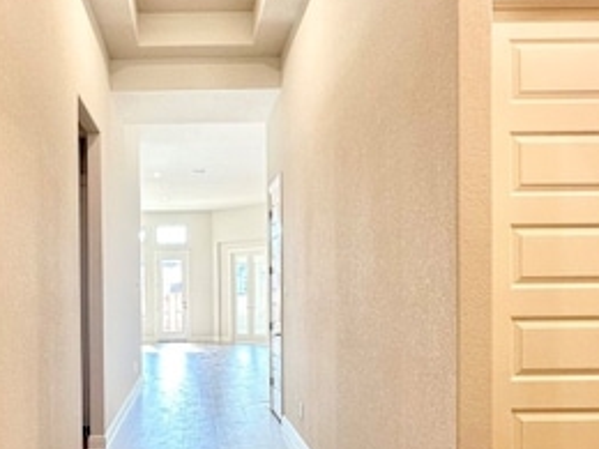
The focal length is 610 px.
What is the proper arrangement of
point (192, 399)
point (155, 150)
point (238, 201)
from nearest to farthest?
point (192, 399) < point (155, 150) < point (238, 201)

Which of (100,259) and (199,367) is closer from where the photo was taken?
(100,259)

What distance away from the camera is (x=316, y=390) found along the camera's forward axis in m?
3.98

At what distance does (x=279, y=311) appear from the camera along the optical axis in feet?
18.7

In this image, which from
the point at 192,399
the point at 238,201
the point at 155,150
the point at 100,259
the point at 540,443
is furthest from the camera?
the point at 238,201

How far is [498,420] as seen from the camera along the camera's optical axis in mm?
2339

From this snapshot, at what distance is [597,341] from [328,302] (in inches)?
62.5

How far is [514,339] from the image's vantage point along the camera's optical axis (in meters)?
2.38

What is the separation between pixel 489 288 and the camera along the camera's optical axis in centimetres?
194

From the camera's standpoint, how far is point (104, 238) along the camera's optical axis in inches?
190

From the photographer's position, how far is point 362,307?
2940 mm

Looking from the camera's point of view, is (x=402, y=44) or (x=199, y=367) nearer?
(x=402, y=44)

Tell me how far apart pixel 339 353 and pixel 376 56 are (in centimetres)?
152

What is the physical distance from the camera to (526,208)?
95.8 inches

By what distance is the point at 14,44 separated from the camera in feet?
7.67

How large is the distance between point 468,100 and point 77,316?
2.49 meters

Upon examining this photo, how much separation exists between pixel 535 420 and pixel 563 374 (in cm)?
20

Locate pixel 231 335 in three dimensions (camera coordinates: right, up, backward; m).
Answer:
(-1.71, -2.72, -14.52)

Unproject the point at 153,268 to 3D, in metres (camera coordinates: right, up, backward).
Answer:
(-3.67, -1.12, -14.71)

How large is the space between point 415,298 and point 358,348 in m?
0.83

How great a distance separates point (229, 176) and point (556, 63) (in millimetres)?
8662

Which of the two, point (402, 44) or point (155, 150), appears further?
point (155, 150)

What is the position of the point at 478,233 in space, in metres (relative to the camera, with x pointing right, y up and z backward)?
(0.50, -0.04, -1.95)
